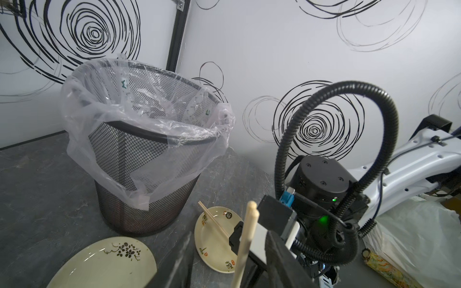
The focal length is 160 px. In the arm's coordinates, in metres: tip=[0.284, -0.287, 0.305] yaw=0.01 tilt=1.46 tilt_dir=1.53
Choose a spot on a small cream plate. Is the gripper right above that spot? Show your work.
Small cream plate: pixel (116, 262)
Where the gripper would land: below the image
Error right in the image: about -0.099 m
Error up in the image: about 0.084 m
Image right, in the arm's axes = (cos(yaw), sin(yaw)) = (cos(0.01), sin(0.01)) = (1.000, 0.010)
Image up, in the arm's axes = (-sin(yaw), cos(yaw)) = (-0.010, 1.000)
Move = error right * image right + error up * image up = -0.099 * (1.000, 0.010) + 0.084 * (-0.010, 1.000) = (-0.100, 0.083) m
New position = tip + move = (0.284, -0.287) + (-0.100, 0.083) = (0.184, -0.204) m
Distance to move = sqrt((-0.100)^2 + 0.083^2) = 0.130 m
Lined up (within 0.02 m)? 0.130 >= 0.02, so no
